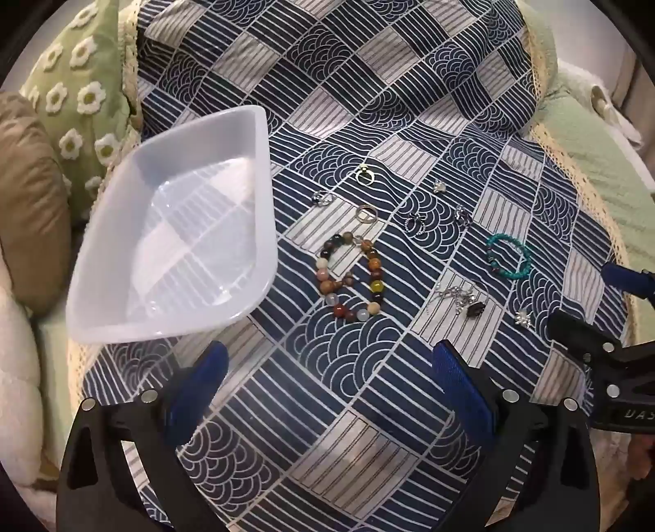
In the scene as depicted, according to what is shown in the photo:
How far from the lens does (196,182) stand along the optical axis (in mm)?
292

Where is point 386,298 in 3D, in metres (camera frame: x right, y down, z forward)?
(0.050, 0.022, 0.206)

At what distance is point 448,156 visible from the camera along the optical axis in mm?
297

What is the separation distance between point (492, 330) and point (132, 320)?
348 mm

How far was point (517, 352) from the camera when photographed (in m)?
0.173

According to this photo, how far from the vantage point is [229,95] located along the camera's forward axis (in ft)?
0.921

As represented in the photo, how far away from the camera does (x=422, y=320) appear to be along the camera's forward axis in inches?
7.66

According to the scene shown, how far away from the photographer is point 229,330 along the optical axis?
196 mm

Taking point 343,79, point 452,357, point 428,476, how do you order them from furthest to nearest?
point 343,79, point 428,476, point 452,357

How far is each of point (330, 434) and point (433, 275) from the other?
160 millimetres

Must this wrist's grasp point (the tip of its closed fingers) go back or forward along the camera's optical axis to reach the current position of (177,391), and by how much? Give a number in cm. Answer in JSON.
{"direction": "back", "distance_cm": 6.4}

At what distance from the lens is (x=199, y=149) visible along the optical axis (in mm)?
292

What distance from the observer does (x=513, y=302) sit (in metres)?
0.196

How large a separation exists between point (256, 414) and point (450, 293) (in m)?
0.192

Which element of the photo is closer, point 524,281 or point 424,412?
point 424,412

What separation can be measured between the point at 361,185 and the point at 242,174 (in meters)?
0.150

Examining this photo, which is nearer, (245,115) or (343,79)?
(245,115)

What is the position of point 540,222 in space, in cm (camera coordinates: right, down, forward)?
(27.4, -6.4, 23.3)

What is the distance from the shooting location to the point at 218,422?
0.533 feet

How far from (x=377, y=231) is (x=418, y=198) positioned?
7.0cm

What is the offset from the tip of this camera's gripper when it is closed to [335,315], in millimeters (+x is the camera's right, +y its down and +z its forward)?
(7, 0, 70)

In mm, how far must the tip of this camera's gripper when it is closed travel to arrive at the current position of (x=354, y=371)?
68

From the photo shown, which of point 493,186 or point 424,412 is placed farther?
point 493,186

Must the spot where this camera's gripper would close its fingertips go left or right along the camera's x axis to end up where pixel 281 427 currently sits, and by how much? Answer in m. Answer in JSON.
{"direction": "left", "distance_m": 0.034}

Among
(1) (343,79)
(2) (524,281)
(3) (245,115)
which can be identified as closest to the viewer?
(2) (524,281)

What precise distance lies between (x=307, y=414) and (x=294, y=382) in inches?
1.06

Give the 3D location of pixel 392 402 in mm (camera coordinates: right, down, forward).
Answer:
(49, 98, 167)
